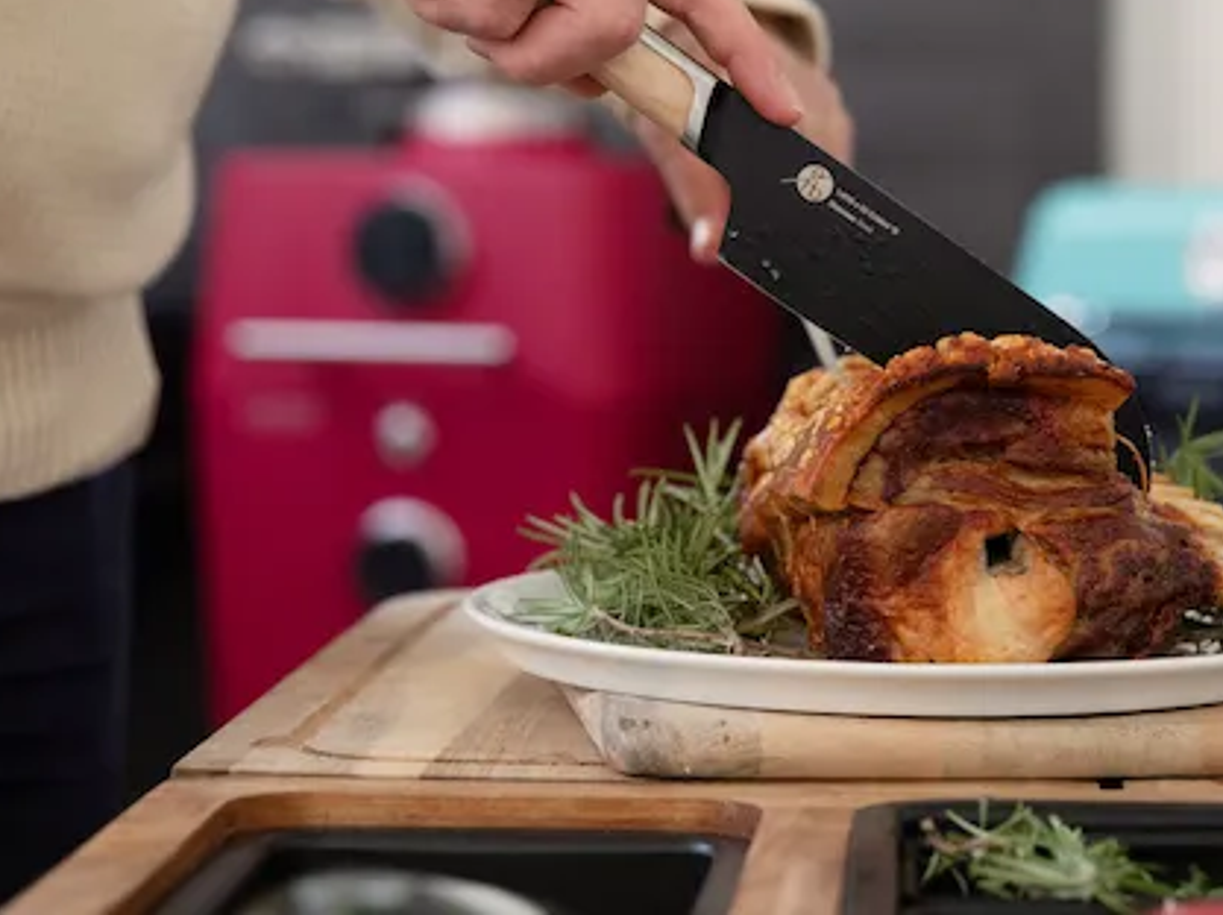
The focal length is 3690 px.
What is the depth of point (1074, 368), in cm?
110.9
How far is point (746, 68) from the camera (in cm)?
113.6
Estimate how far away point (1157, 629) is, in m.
1.111
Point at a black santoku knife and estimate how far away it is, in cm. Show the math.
Location: (837, 230)
Endpoints: (608, 65), (1148, 458)
Apparent size = sqrt((1148 - 608)^2 + (458 - 65)^2) = 668 px
Physical size: about 21.0 cm
Depth = focal length * physical size / apparent size = 3690 * 21.0 / 668 = 116.0 cm
